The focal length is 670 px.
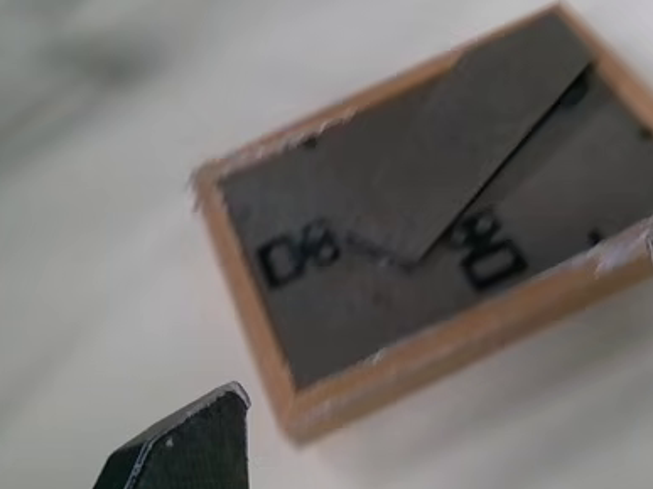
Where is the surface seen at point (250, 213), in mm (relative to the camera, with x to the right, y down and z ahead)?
(-23, -9, 213)

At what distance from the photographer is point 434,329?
18.2 centimetres

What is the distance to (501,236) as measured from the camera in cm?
18.9

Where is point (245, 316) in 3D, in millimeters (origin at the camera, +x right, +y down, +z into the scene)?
(-23, 21, 193)

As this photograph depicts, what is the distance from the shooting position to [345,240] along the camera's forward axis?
19.8 cm

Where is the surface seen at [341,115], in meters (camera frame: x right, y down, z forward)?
(0.006, -0.043, 0.226)

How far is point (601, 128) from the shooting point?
0.664 ft

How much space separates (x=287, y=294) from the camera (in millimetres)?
193

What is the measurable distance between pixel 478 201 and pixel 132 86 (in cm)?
20.5

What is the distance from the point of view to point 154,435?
84mm

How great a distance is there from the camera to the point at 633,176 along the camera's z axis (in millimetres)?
191

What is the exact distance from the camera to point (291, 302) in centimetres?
19.1

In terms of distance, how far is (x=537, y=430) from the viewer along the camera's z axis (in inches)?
7.06
